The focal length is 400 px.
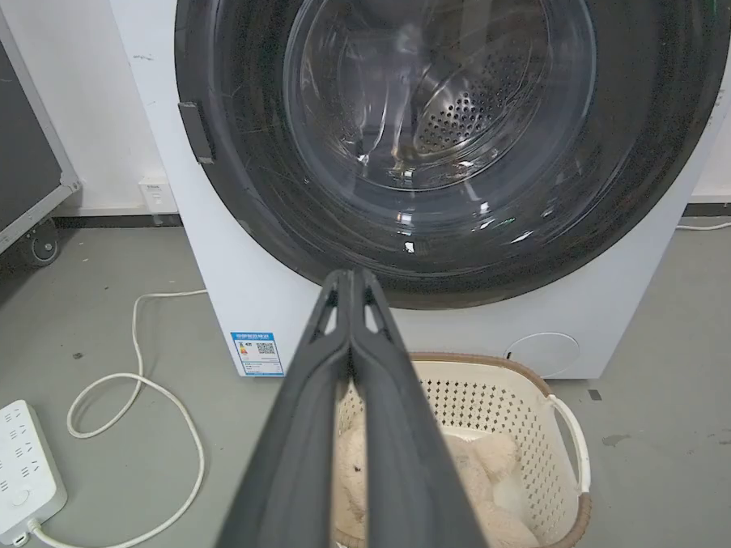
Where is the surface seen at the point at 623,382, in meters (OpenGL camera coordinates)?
(0.448, -0.189, -0.689)

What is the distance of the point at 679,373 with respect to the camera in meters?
0.695

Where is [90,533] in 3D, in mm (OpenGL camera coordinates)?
(-384, -362, -542)

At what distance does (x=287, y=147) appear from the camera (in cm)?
43.3

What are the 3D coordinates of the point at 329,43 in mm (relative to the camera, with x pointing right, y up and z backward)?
(-37, 235, -393)

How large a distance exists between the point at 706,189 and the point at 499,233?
0.940 metres

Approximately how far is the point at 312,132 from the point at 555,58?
0.263m

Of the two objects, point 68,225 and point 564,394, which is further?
point 68,225

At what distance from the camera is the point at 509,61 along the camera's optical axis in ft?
1.311

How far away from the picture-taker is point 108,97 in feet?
3.129

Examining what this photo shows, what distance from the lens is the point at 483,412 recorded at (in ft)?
1.928

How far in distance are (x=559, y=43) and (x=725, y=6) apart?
5.06 inches

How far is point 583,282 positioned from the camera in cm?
52.7

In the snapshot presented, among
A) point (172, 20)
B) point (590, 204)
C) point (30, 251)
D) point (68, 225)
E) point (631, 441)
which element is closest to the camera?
point (172, 20)

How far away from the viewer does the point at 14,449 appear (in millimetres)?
617

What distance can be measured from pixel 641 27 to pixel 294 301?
49.0 centimetres

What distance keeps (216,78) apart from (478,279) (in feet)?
1.159

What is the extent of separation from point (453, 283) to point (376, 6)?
1.013 feet

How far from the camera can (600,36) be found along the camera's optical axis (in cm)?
33.3

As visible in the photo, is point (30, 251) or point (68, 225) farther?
point (68, 225)

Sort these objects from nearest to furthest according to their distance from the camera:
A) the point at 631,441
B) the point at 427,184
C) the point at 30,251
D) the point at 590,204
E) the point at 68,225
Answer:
the point at 590,204 → the point at 427,184 → the point at 631,441 → the point at 30,251 → the point at 68,225

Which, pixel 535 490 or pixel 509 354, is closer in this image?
pixel 535 490

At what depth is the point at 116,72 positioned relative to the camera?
91.2 centimetres
